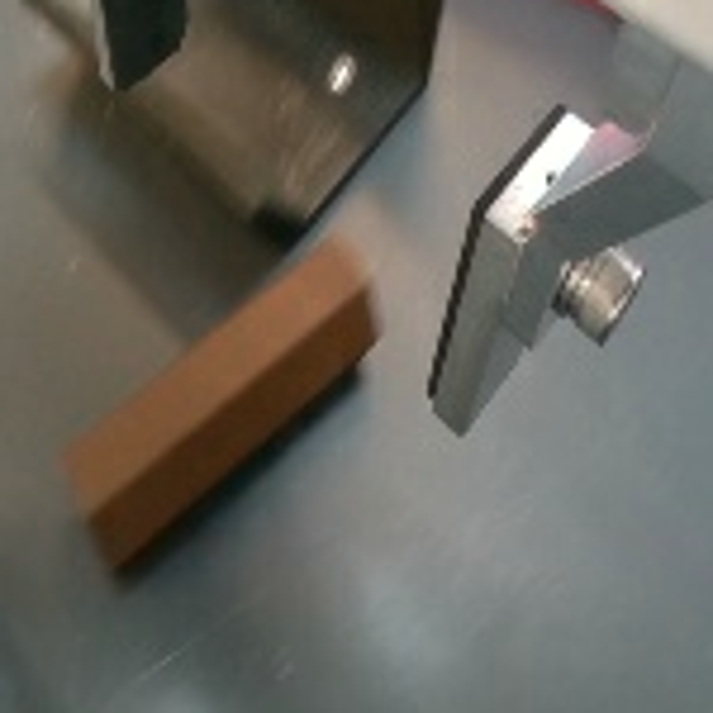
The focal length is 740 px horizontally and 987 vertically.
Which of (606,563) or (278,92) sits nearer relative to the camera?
(606,563)

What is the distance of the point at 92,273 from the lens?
0.257 meters

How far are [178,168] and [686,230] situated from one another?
190 millimetres

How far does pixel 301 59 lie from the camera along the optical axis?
0.297 meters

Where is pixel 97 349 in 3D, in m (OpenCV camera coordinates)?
(-0.089, -0.002, 0.245)

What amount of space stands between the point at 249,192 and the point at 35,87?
12.0cm

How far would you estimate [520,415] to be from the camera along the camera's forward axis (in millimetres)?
253

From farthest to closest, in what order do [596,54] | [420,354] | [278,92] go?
[596,54]
[278,92]
[420,354]

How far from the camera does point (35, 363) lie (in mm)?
241

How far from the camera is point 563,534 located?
0.238 m

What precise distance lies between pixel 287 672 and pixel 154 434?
0.064 m

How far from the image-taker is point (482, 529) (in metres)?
0.236

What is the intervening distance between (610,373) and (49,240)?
20.0 centimetres

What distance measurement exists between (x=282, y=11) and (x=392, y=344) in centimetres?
12.4

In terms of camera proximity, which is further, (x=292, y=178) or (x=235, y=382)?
(x=292, y=178)

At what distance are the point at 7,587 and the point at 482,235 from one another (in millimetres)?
171

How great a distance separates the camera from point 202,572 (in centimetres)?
22.0

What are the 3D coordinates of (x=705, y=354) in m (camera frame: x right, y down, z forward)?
(0.117, -0.001, 0.269)

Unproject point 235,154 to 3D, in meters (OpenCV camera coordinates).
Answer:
(-0.046, -0.057, 0.275)

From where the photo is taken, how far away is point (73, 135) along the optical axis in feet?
0.919

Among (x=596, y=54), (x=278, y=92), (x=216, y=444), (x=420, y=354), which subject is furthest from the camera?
(x=596, y=54)

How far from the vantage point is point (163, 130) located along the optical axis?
241 millimetres
